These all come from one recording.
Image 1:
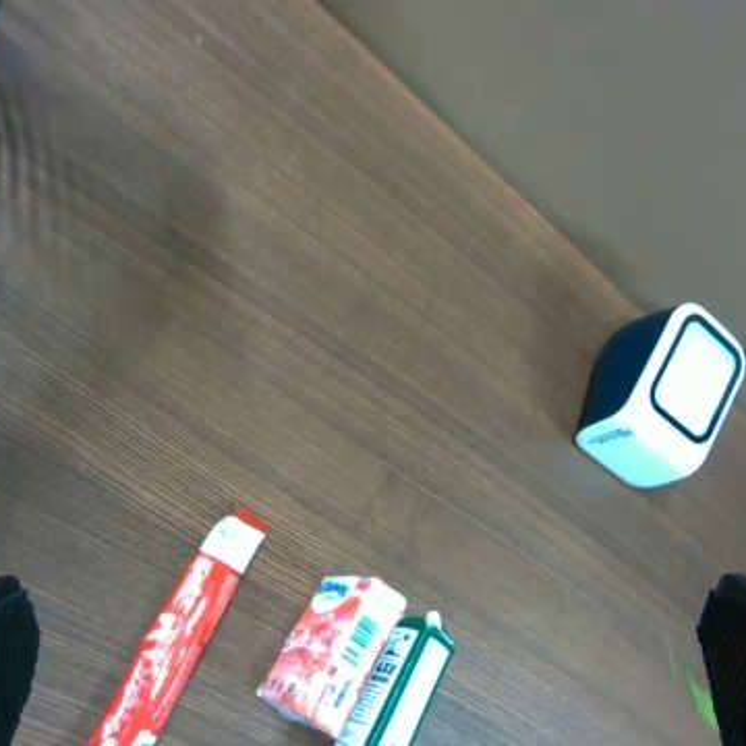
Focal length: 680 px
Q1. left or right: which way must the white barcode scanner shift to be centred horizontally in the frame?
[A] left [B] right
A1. A

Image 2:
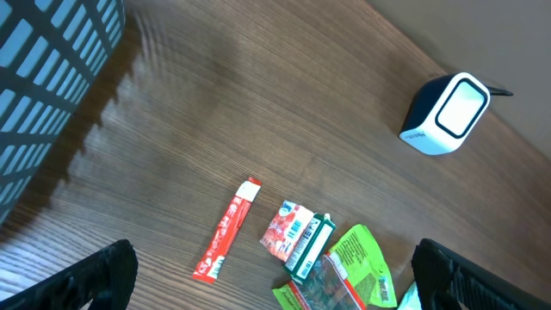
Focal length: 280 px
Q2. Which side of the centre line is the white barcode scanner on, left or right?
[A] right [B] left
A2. A

